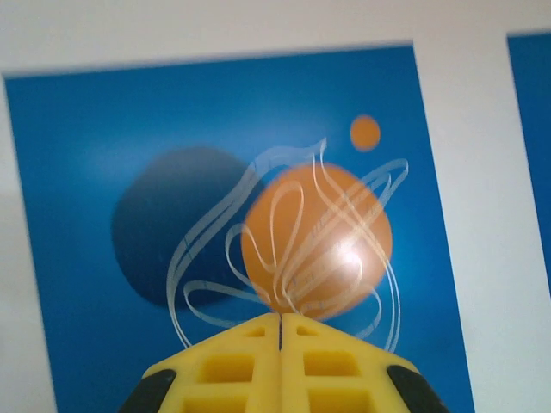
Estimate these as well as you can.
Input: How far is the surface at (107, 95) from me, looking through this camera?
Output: 31.7 cm
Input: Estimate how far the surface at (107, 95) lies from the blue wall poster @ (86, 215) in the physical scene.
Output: 11.5 cm
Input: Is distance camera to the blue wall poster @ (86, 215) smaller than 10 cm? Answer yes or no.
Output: no
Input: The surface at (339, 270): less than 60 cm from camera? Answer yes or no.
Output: yes
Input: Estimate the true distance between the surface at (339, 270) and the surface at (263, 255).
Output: 8.3 cm
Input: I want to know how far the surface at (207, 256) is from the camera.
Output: 33.0 cm
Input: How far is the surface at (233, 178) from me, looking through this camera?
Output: 33.7 cm
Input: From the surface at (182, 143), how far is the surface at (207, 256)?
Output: 11.3 cm
